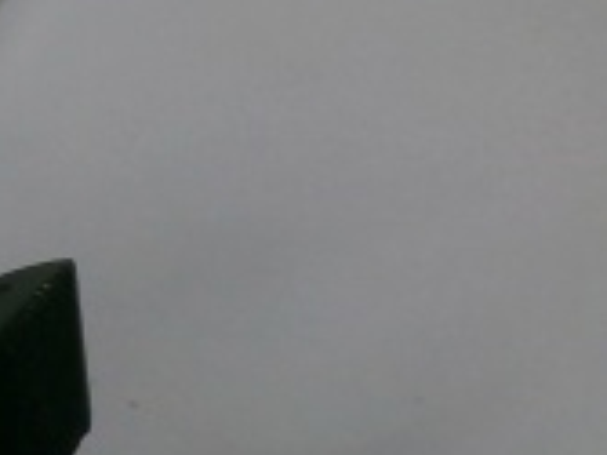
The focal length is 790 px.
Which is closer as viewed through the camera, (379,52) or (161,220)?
(161,220)

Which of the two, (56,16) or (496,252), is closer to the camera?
(496,252)

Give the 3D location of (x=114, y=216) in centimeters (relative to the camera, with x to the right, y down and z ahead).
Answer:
(-4.6, -0.3, 19.3)

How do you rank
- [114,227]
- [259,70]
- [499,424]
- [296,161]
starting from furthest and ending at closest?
[259,70] > [296,161] > [114,227] > [499,424]

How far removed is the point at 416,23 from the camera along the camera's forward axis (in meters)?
0.270

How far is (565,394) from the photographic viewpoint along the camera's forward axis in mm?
172

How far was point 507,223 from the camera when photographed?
0.682 ft

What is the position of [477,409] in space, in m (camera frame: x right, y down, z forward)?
(0.037, 0.039, 0.167)

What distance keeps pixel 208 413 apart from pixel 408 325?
51mm

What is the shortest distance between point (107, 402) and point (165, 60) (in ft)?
0.384

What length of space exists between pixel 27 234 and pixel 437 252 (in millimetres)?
99

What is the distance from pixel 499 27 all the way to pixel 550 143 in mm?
61

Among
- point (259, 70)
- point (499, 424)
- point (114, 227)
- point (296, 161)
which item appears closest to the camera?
point (499, 424)

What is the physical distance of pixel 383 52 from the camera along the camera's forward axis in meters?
0.255

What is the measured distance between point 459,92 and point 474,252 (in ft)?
0.221

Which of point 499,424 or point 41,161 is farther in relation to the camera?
point 41,161

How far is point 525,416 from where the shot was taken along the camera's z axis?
0.167 metres

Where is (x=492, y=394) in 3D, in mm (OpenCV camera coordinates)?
(41, 37, 170)

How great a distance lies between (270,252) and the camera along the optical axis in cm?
19.1

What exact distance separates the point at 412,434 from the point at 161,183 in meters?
0.090

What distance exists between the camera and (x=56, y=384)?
0.296 feet

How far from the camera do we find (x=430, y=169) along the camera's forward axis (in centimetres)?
21.9

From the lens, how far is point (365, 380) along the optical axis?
6.65 inches
